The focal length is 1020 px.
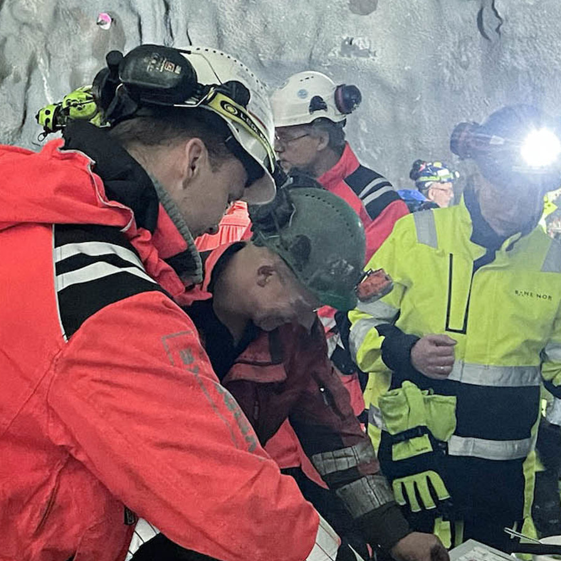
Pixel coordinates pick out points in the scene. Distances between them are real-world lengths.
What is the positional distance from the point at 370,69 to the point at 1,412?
6830 mm

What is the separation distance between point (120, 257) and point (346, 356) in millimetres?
2540

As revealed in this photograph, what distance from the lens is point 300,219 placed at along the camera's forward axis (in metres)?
2.04

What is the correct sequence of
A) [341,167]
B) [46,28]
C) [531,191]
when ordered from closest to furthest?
[531,191] < [341,167] < [46,28]

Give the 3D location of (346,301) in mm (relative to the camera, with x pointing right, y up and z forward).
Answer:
(136, -44, 2089)

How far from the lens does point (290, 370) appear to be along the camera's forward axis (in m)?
2.24

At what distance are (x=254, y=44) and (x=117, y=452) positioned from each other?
6869 mm

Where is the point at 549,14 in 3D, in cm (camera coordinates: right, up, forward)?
(200, 198, 752)

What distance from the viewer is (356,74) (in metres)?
7.73

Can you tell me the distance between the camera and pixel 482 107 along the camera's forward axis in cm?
769

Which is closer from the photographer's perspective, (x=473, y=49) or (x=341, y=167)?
(x=341, y=167)

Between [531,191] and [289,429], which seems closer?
[289,429]

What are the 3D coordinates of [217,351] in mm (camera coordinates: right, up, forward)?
(-133, -150, 2164)

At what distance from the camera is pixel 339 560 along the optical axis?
4.27ft

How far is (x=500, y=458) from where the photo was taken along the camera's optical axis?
2892 millimetres

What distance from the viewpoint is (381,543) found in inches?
79.0

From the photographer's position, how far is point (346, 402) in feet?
7.50

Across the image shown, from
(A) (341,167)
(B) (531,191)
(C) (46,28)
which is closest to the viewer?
(B) (531,191)

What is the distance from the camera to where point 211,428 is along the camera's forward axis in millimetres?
1180

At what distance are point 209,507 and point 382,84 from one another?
6850mm

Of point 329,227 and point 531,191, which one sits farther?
point 531,191

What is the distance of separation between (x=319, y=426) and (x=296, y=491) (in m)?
1.00

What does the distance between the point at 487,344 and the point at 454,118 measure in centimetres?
513
